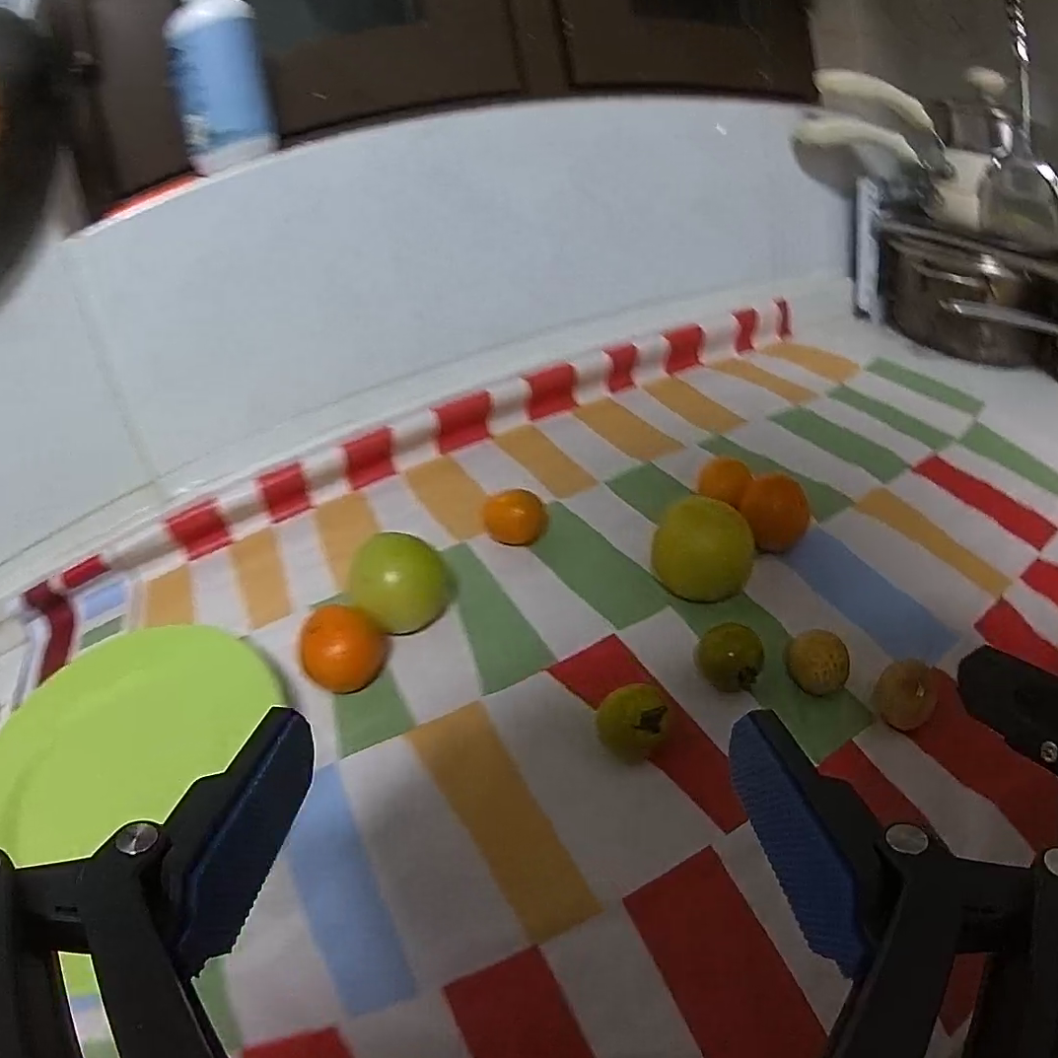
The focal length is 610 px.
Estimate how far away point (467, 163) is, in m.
0.364
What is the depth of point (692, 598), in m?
0.278
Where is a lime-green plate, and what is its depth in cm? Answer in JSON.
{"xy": [108, 743], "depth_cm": 25.9}
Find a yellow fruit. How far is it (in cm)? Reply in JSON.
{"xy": [814, 659], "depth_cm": 22.3}
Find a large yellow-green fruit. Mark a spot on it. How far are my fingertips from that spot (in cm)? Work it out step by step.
Where the fingertips would meet: pixel (519, 711), depth ≈ 13.1 cm
Large yellow-green fruit: pixel (700, 556), depth ≈ 26.5 cm
Forward = object depth - fingertip depth = 26.5 - 13.1 = 13.4 cm
Right of the fingertips ≈ 8.1 cm
Down from the fingertips ≈ -3.3 cm
Distance = √(forward² + right² + down²) = √(13.4² + 8.1² + (-3.3)²) = 16.0 cm
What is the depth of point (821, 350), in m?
0.502
